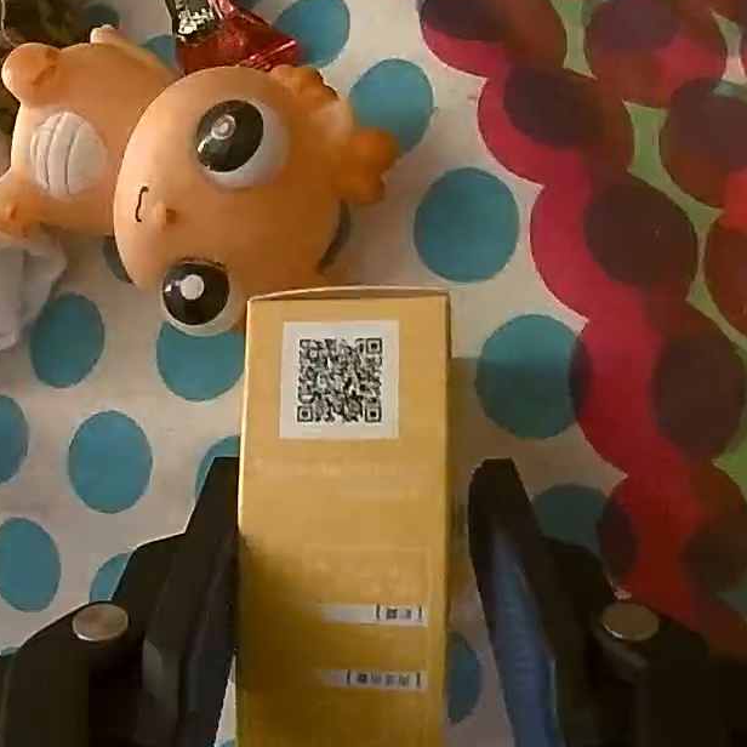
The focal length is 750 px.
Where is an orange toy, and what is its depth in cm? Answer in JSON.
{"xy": [241, 164], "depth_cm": 12.7}
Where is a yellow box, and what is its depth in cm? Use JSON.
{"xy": [343, 449], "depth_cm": 9.8}
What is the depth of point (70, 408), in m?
0.17
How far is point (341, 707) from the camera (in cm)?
8.7
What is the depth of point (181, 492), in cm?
16.0
